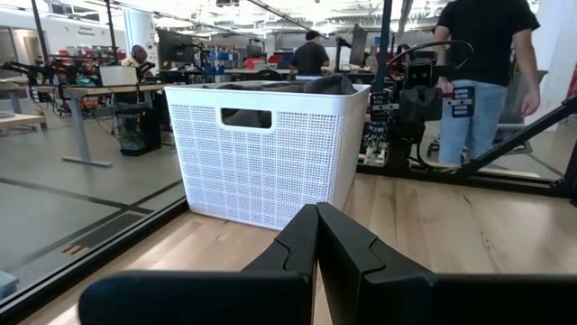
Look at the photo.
(1) Quick sanity check: pixel 33,220 more than 3.3 metres out from the camera?
Solution: No
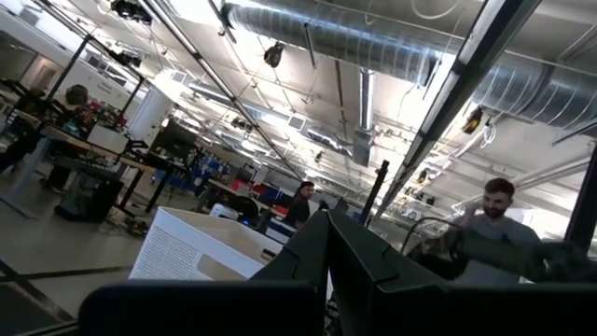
(2) Quick sanity check: pixel 541,210 more than 7 metres out from the camera?
Solution: No
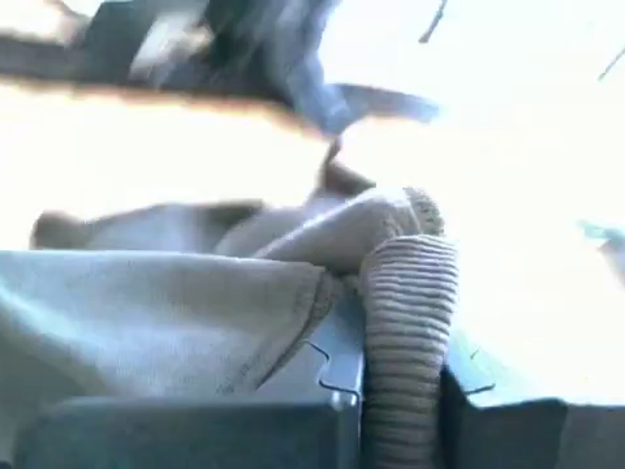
(3) Quick sanity check: pixel 611,147 more than 1 metre out from the camera?
Solution: No
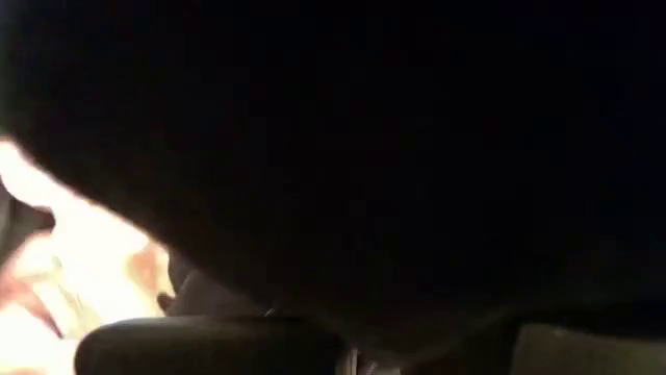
(4) Quick sanity check: pixel 45,307 more than 0.18 metres out from the camera?
Solution: Yes
